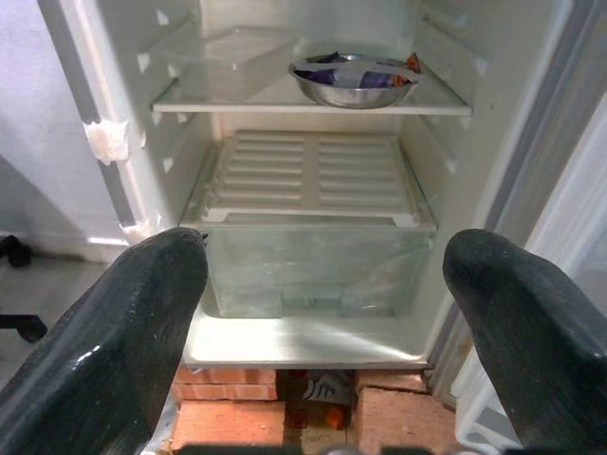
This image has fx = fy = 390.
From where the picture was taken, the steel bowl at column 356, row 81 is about 43 cm away.
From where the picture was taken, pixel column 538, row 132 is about 35 cm away.
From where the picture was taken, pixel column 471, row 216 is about 46 cm away.
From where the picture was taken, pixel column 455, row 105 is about 46 cm away.
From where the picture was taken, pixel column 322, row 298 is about 68 cm away.
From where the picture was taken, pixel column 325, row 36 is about 64 cm away.
